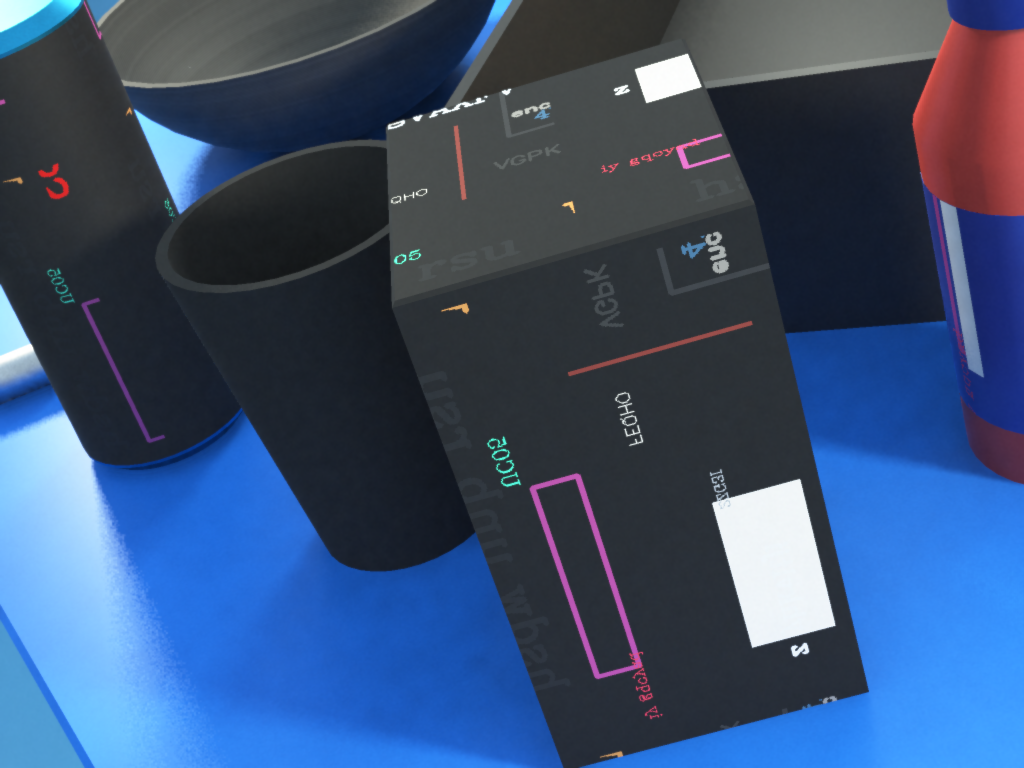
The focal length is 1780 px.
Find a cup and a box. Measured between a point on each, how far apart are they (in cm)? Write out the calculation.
Cup: at (320, 348), depth: about 39.8 cm
Box: at (620, 403), depth: about 32.1 cm
Gap in the image plane: about 6.3 cm
Depth gap = 39.8 - 32.1 = 7.7 cm
Total distance = sqrt(gap in the image plane^2 + depth gap^2) = sqrt(6.3^2 + 7.7^2) = 9.9 cm
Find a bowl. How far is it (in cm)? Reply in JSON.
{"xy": [293, 90], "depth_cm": 61.3}
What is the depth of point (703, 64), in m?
0.63
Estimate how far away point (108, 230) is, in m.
0.47
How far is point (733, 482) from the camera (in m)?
0.33
